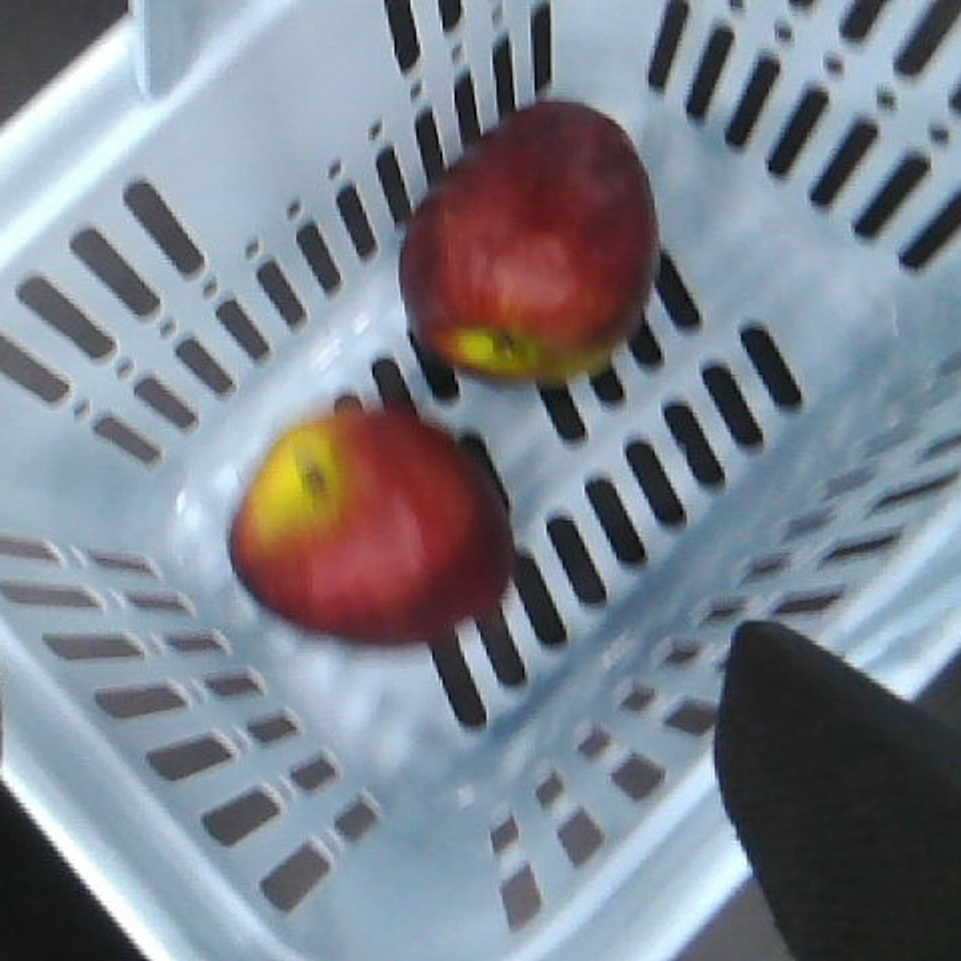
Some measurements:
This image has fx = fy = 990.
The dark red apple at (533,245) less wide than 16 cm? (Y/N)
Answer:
Y
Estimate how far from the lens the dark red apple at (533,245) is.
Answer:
10.5 in
